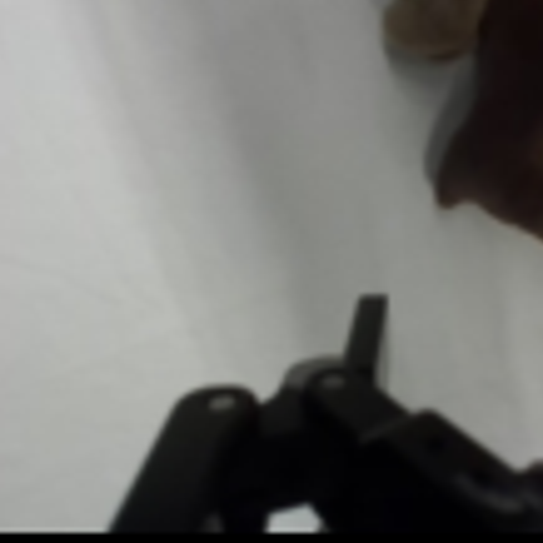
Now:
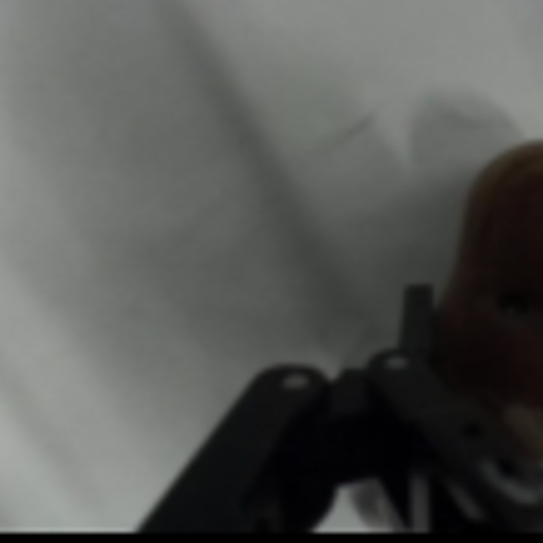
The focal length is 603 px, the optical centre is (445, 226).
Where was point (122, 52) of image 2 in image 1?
out of view
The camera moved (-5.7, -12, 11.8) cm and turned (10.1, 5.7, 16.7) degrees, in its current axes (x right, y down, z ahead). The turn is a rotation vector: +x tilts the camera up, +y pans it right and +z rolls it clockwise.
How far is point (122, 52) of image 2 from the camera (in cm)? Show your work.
In image 1: out of view, so can't triangulate
Depth by eye ≈ 14.8 cm
